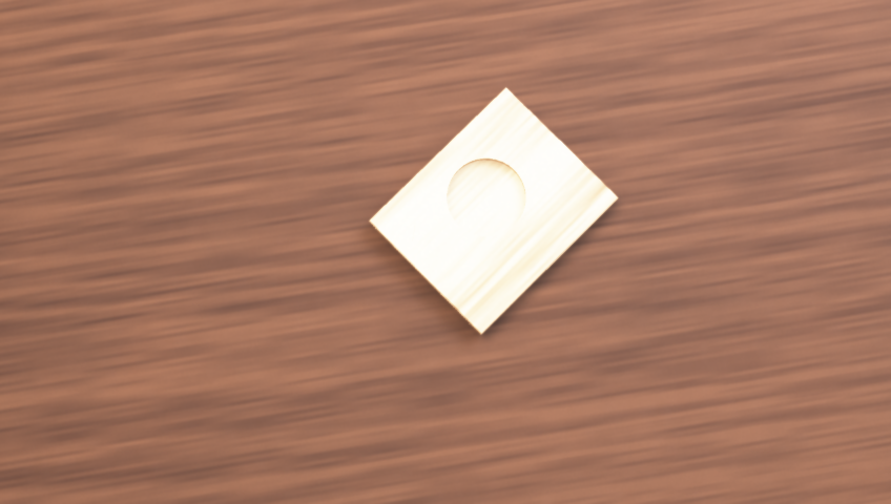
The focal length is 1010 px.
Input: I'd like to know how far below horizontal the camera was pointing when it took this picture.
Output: 84°
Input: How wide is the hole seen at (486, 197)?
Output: 3.3 cm
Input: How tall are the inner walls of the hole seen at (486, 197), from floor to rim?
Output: 0.3 cm
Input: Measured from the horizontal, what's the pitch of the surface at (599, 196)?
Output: 0°
